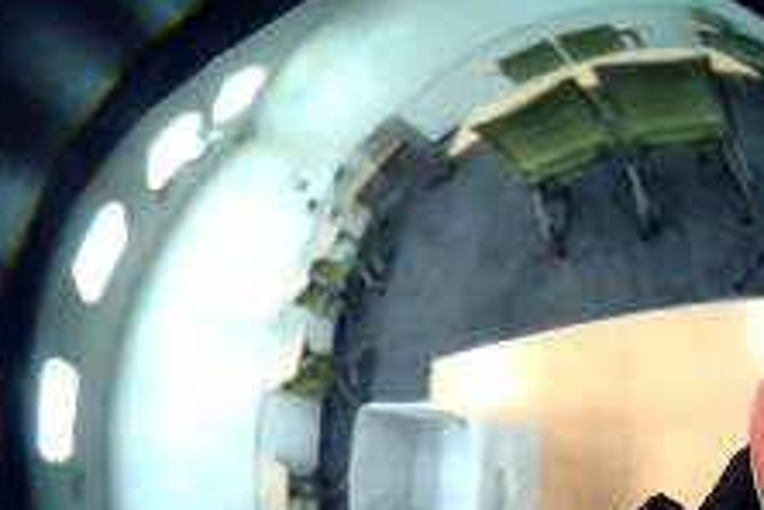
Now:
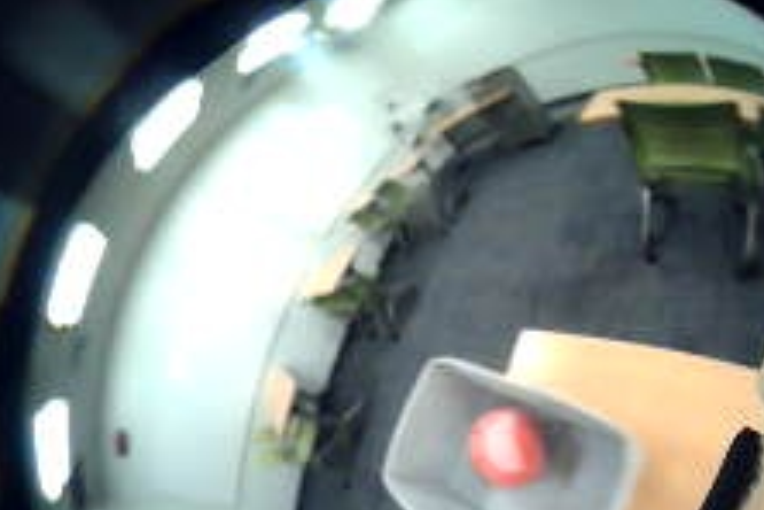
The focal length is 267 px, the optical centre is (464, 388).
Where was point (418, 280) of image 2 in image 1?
[370, 343]
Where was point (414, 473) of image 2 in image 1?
[376, 504]
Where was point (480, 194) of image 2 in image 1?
[404, 245]
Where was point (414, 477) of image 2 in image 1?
[377, 507]
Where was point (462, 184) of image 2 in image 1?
[387, 240]
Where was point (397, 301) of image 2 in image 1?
[357, 367]
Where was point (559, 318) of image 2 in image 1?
[496, 336]
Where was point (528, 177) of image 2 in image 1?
[440, 217]
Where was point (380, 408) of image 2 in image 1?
hidden
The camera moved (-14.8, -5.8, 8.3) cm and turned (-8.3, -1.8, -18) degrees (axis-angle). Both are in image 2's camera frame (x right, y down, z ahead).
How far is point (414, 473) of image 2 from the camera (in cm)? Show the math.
In image 1: (376, 504)
Lens distortion: too large to triangulate
Estimated depth ≈ 47.7 cm
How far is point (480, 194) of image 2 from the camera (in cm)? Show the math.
In image 1: (404, 245)
Lens distortion: too large to triangulate
Estimated depth ≈ 211.0 cm
